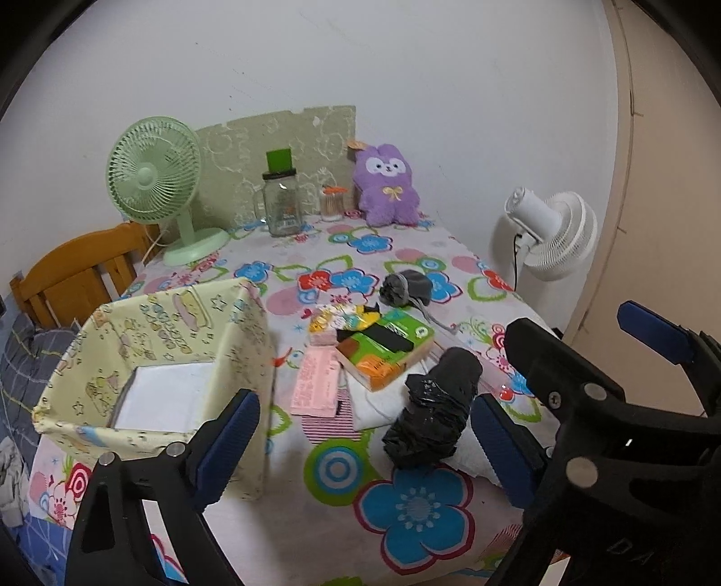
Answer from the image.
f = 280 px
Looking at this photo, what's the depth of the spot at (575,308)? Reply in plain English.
Approximately 107.5 cm.
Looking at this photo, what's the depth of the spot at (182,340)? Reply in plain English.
Approximately 23.4 cm.
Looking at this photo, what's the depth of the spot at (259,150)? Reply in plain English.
Approximately 55.4 cm.
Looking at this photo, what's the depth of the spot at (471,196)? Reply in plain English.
Approximately 72.8 cm.
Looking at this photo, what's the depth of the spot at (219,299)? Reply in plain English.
Approximately 21.9 cm.
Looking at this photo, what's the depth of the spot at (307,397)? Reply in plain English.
Approximately 23.0 cm.
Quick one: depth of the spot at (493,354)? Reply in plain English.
27.3 cm or so.
